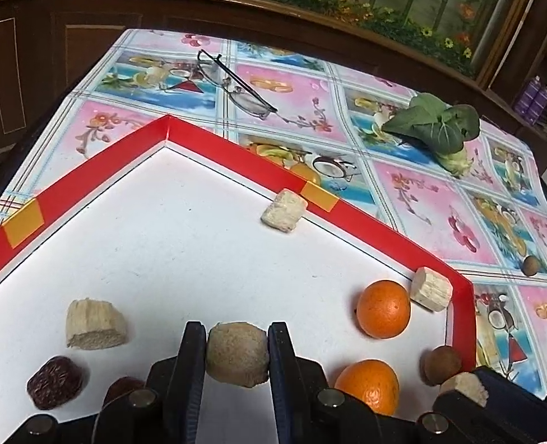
Question: Give the depth of pixel (x=457, y=343) relative to the camera. Reply in plain English.
Answer: Pixel (x=457, y=343) sits 19.1 cm from the camera.

Question: Give a pixel on a leafy green vegetable, and its distance along the optical axis in cm.
Answer: (x=436, y=127), 37.1 cm

Question: How far is pixel (x=85, y=259) away from the loose longan at (x=532, y=265)? Reply in plain English.
Answer: The estimated distance from the loose longan at (x=532, y=265) to pixel (x=85, y=259) is 39.8 cm.

Question: Please report the distance between the lens and pixel (x=353, y=107). Reply in plain English.
Answer: From the viewpoint of this photo, pixel (x=353, y=107) is 40.6 cm away.

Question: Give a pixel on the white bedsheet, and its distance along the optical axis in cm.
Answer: I can't answer that: there isn't a white bedsheet in the photo.

Question: Point to a brown longan, then give the depth in cm.
Answer: (x=442, y=364), 16.8 cm

